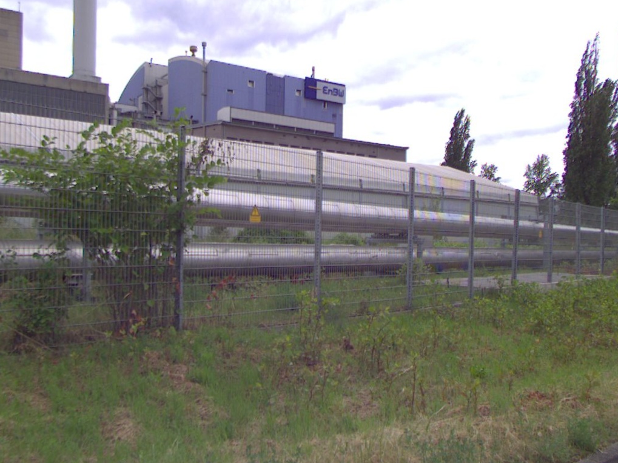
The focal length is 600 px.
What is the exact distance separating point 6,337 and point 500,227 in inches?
435

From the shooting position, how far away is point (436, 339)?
8.07 metres

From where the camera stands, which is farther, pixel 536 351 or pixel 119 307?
pixel 536 351

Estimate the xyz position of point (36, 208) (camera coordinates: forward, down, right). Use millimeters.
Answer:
(6378, -238, -2960)

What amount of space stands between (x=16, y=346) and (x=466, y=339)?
19.2 feet

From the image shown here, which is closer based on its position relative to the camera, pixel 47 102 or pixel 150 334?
pixel 47 102

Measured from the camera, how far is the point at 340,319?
8994mm

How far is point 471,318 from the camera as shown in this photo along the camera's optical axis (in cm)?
1054

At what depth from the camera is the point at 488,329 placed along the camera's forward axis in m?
9.31

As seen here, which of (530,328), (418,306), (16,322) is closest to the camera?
(16,322)

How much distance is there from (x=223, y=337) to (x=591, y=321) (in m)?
7.14

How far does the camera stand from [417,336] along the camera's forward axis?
8412mm

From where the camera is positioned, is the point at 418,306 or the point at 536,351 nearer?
the point at 536,351

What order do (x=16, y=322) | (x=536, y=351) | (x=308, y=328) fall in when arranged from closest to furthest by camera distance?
1. (x=16, y=322)
2. (x=308, y=328)
3. (x=536, y=351)

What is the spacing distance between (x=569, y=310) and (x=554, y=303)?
37.9 inches

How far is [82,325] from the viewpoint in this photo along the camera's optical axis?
6574 mm

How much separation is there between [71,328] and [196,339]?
137cm

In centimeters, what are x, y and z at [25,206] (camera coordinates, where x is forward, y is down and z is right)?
(644, -26, -311)

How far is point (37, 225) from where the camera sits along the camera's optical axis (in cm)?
603

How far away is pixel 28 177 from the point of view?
6.30 metres

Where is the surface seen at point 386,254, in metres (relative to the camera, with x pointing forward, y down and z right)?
(10.34, 0.39, 1.31)

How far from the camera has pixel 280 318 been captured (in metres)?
8.67

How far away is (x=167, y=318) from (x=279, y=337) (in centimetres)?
149
